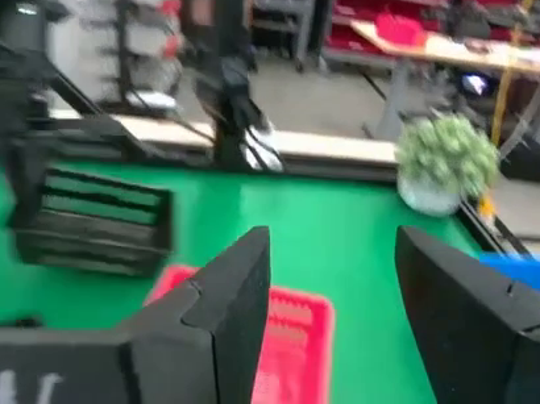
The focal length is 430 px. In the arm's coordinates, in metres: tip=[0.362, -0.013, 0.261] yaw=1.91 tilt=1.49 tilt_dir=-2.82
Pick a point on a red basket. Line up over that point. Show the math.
Red basket: at (294, 365)
Spot straight below the gripper: below the image
Gap right in the image ≈ 0.027 m
Gap up in the image ≈ 0.177 m
Image right, in the arm's axes = (cos(yaw), sin(yaw)) = (cos(1.91), sin(1.91)) = (-0.333, 0.943)
Image up, in the arm's axes = (-sin(yaw), cos(yaw)) = (-0.943, -0.333)
Move = gap right × image right + gap up × image up = 0.027 × (-0.333, 0.943) + 0.177 × (-0.943, -0.333) = (-0.176, -0.033) m
Target = tip + move = (0.362, -0.013) + (-0.176, -0.033) = (0.186, -0.046) m
Distance to move = √((-0.176)² + (-0.033)²) = 0.179 m
Lined up before the move (within 0.02 m)? 0.179 ≥ 0.02, so no
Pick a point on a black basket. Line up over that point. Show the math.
Black basket: at (92, 225)
Spot straight below the gripper: below the image
Gap right in the image ≈ -0.190 m
Gap up in the image ≈ 0.286 m
Image right, in the arm's axes = (cos(yaw), sin(yaw)) = (cos(1.91), sin(1.91)) = (-0.333, 0.943)
Image up, in the arm's axes = (-sin(yaw), cos(yaw)) = (-0.943, -0.333)
Move = gap right × image right + gap up × image up = -0.190 × (-0.333, 0.943) + 0.286 × (-0.943, -0.333) = (-0.206, -0.274) m
Target = tip + move = (0.362, -0.013) + (-0.206, -0.274) = (0.156, -0.287) m
Distance to move = √((-0.206)² + (-0.274)²) = 0.343 m
Lined up before the move (within 0.02 m)? 0.343 ≥ 0.02, so no
